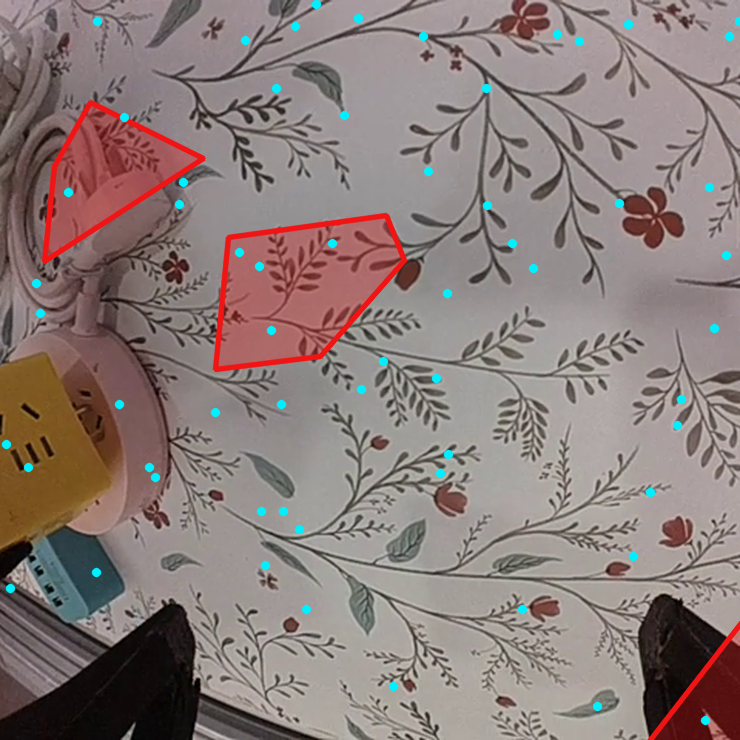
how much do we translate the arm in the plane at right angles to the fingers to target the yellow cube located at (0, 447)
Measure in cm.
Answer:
left 13.8 / up 0.5
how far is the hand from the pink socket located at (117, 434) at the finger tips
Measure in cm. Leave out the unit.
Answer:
16.0
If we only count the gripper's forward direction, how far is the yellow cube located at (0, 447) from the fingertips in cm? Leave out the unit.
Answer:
5.2
